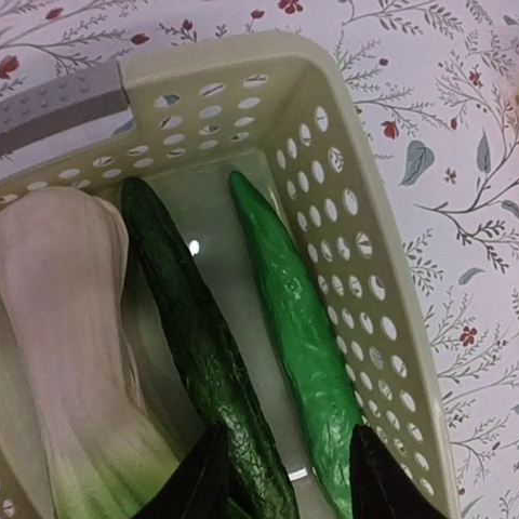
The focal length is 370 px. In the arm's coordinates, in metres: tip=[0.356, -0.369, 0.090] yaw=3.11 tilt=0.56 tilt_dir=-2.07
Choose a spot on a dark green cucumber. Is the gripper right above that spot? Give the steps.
Dark green cucumber: at (209, 361)
Going straight down, the gripper lands at: (252, 382)
Error right in the image ≈ -0.018 m
Error up in the image ≈ 0.011 m
Image right, in the arm's axes = (cos(yaw), sin(yaw)) = (cos(3.11), sin(3.11)) = (-1.000, 0.032)
Image up, in the arm's axes = (-sin(yaw), cos(yaw)) = (-0.032, -1.000)
Move = error right * image right + error up * image up = -0.018 * (-1.000, 0.032) + 0.011 * (-0.032, -1.000) = (0.018, -0.012) m
New position = tip + move = (0.356, -0.369) + (0.018, -0.012) = (0.374, -0.381) m
Distance to move = sqrt(0.018^2 + (-0.012)^2) = 0.022 m
Lined up (within 0.02 m)? 0.022 >= 0.02, so no
